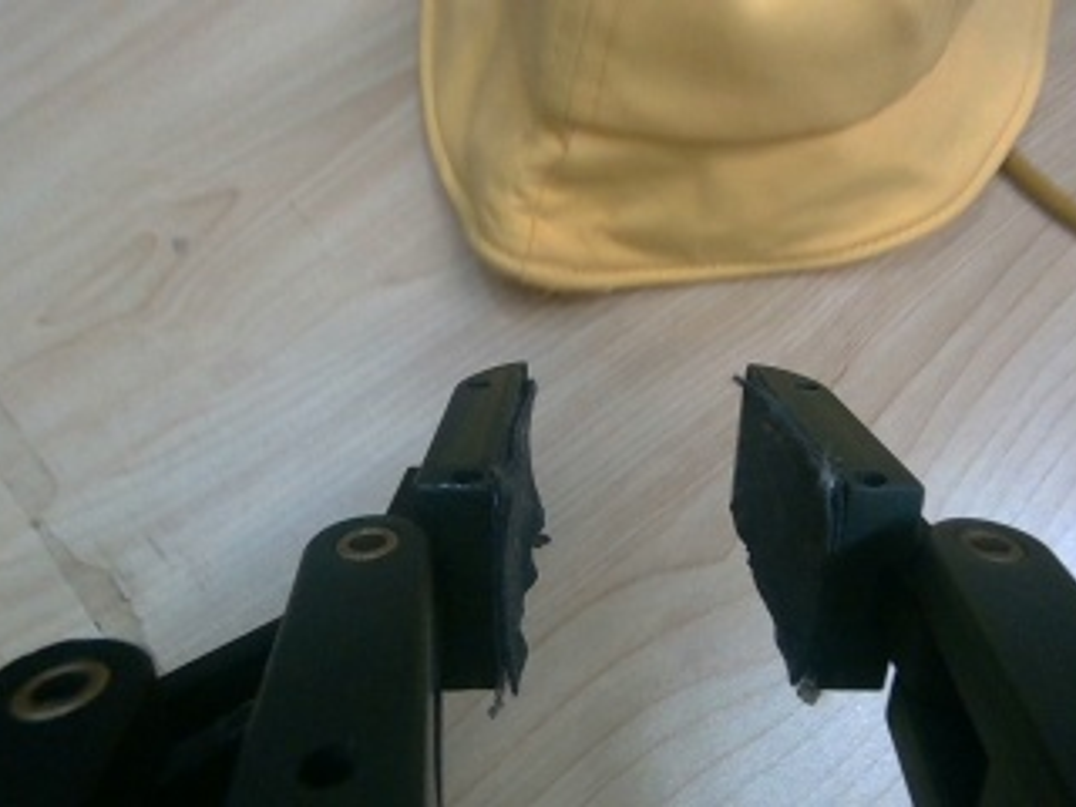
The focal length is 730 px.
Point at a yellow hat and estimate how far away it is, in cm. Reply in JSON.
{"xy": [731, 139], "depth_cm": 16.0}
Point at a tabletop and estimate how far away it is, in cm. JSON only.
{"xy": [163, 253], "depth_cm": 20.0}
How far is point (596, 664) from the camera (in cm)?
16.8
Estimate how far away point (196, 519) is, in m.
0.18
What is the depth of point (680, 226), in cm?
18.0
